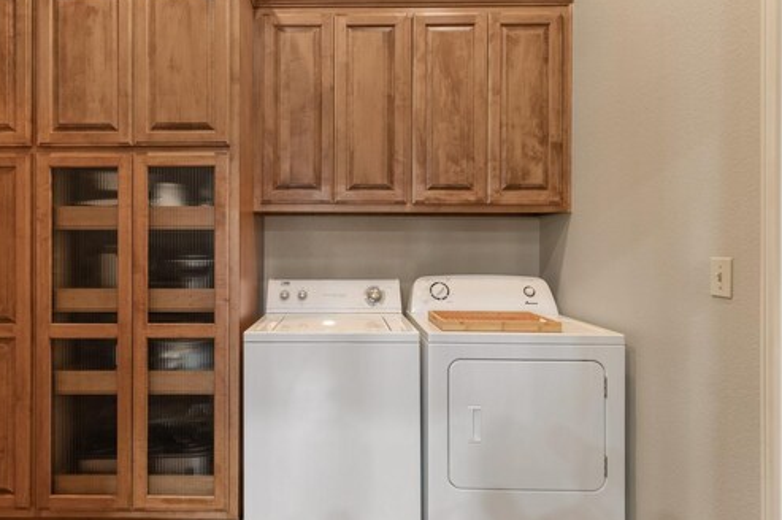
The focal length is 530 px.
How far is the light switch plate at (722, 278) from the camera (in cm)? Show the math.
Edge pixels: (721, 256), (721, 298)
Physical size ≈ 11.4 cm
Size in pixels = 298 − 256 = 42 px
Distance = focal length × physical size / size in pixels = 530 × 11.4 / 42 = 143.9 cm
